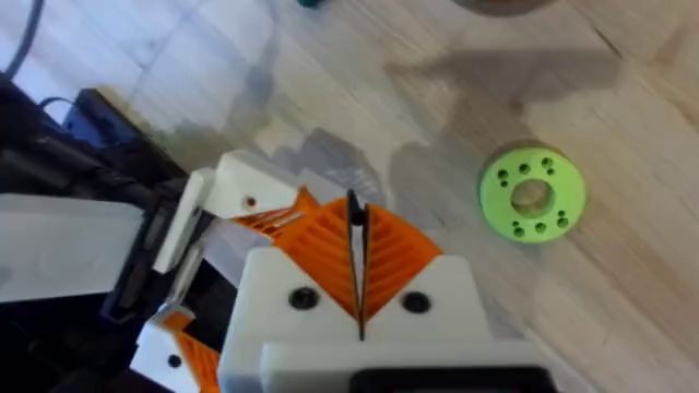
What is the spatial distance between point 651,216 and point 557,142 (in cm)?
10.9

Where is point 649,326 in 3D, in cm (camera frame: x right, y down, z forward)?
(28.9, 13.4, 39.0)

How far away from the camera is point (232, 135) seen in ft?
1.408

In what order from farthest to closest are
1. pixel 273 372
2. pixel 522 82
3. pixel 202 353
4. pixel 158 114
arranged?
pixel 158 114
pixel 522 82
pixel 202 353
pixel 273 372

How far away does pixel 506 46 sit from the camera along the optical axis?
1.143 ft

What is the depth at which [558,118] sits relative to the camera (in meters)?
0.356

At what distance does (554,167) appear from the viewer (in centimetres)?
34.9

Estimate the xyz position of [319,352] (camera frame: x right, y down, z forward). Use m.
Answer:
(-0.009, 0.043, 0.105)

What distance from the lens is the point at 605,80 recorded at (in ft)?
1.114

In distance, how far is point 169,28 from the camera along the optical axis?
41.0 cm

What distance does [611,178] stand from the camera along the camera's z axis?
36.0 centimetres

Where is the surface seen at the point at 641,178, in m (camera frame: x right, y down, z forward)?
(0.256, -0.011, 0.355)

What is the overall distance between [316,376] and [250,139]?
357 millimetres

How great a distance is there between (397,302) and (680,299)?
38.5 centimetres

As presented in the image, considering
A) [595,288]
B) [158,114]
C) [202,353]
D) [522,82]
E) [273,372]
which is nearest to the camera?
[273,372]

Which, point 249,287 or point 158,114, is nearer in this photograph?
point 249,287

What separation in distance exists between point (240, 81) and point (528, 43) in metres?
0.275

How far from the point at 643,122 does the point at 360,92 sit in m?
0.249

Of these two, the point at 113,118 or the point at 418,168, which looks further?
the point at 113,118

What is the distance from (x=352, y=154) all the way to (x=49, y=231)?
0.260 meters

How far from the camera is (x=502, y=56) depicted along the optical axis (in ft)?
1.153

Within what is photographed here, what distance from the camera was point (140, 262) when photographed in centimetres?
25.1

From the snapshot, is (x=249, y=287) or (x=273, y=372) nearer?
(x=273, y=372)
